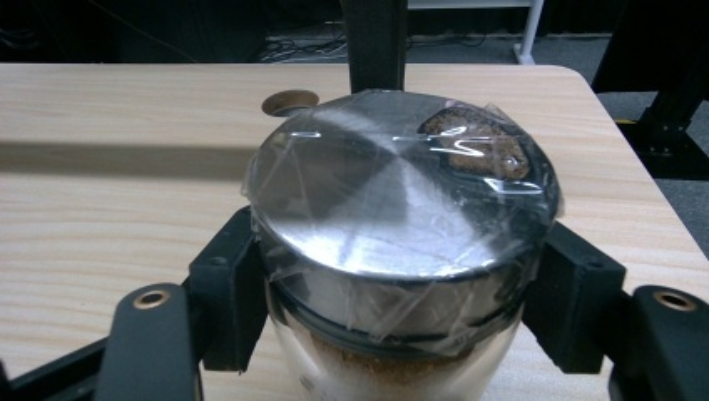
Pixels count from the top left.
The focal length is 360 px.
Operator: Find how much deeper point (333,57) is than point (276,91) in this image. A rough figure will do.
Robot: about 1.6 m
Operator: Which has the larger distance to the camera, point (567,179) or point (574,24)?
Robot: point (574,24)
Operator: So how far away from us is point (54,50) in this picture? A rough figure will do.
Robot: about 1.3 m
